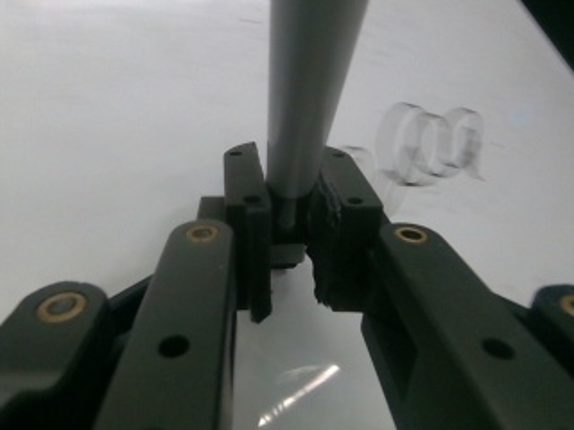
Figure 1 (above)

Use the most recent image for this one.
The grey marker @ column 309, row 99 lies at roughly 0.071 m from the camera.
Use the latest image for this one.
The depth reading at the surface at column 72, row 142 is 0.109 m.
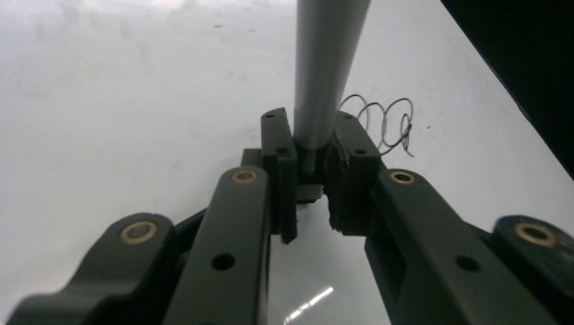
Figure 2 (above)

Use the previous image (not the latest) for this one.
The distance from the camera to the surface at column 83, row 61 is 0.120 m.
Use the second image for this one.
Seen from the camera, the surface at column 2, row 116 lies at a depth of 0.093 m.
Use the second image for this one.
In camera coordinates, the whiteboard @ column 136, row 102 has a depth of 0.111 m.
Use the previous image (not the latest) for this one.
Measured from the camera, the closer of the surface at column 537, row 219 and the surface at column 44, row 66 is the surface at column 44, row 66.
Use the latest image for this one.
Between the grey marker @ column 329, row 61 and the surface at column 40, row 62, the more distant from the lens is the surface at column 40, row 62.
